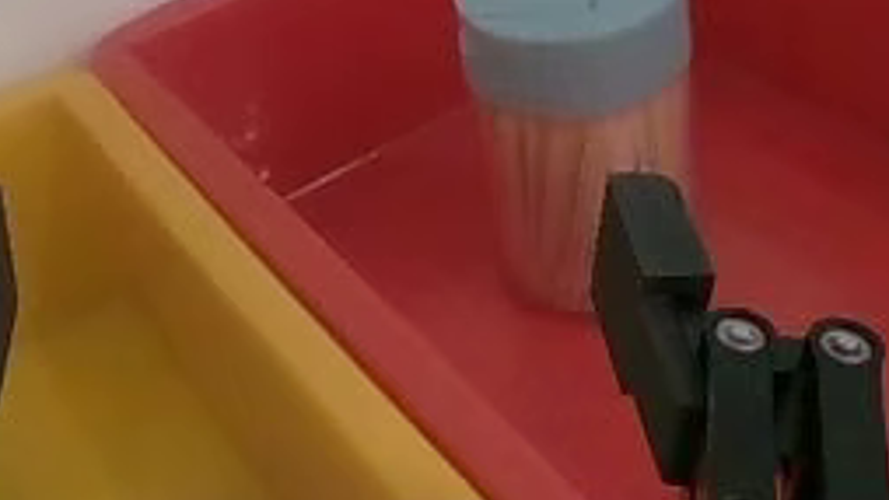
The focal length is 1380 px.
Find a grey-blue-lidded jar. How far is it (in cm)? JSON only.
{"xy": [568, 8], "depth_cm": 30.5}
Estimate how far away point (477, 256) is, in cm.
36.5
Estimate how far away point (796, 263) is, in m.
0.340
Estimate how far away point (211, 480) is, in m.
0.320
